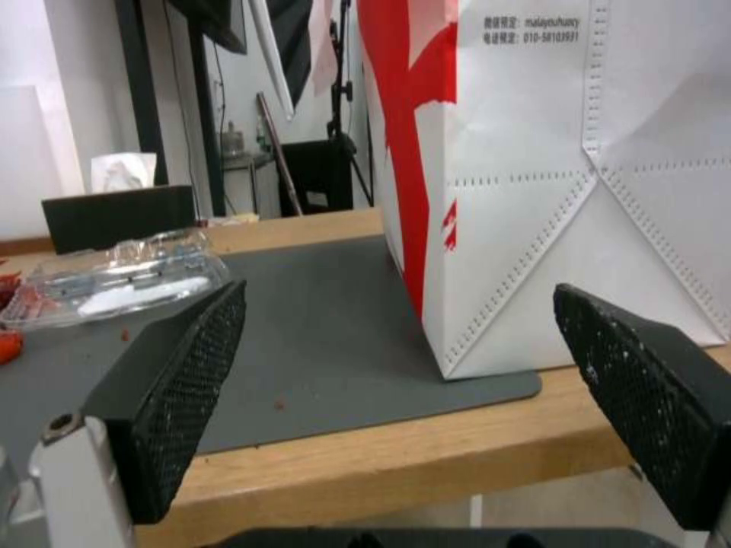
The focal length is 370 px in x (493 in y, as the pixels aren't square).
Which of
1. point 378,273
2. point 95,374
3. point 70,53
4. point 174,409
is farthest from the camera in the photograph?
point 70,53

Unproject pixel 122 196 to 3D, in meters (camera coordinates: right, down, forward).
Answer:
(-0.449, -0.104, 0.673)

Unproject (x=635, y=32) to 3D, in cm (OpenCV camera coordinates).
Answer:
(14.5, -9.6, 19.5)

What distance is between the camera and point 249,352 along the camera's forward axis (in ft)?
0.950

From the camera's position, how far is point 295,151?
2.612m

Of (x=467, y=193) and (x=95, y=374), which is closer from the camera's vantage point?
(x=467, y=193)

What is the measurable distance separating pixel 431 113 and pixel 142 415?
0.612ft

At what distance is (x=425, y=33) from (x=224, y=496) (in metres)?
0.209

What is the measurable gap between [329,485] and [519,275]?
13.8 cm

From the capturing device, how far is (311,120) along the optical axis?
8.534 ft

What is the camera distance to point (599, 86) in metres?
0.200

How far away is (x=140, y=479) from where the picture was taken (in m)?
0.073

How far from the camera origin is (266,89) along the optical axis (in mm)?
2492

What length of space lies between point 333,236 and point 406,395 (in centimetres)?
43.2

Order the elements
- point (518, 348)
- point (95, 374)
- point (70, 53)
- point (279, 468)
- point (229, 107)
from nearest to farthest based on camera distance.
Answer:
point (279, 468)
point (518, 348)
point (95, 374)
point (70, 53)
point (229, 107)

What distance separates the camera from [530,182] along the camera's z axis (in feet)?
0.678

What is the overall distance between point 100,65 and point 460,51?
97.8cm

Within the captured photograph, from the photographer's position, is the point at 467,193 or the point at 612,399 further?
the point at 467,193

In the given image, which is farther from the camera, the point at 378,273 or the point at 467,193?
the point at 378,273

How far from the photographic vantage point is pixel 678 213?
0.214 meters

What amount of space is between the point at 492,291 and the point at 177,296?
14.01 inches

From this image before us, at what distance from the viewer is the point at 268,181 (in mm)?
2200

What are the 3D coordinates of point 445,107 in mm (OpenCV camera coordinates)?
(43, -66, 197)
